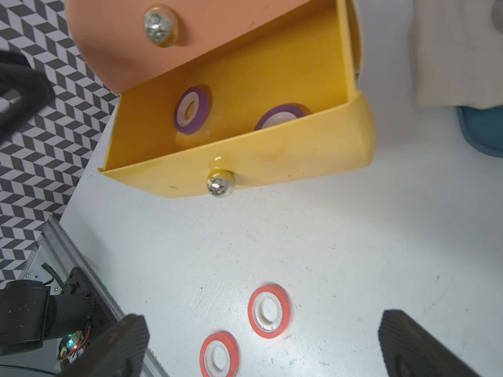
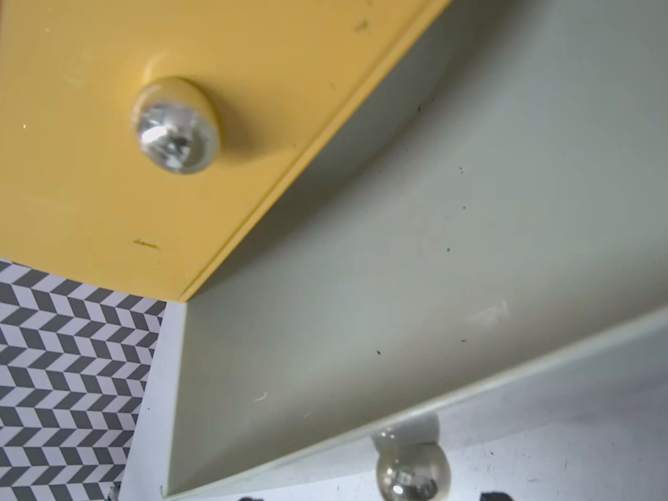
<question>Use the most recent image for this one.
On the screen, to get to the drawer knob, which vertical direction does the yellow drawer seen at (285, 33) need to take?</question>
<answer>down</answer>
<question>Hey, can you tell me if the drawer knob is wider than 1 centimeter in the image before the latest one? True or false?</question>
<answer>true</answer>
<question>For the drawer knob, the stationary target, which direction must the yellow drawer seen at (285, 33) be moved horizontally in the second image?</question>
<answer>left</answer>
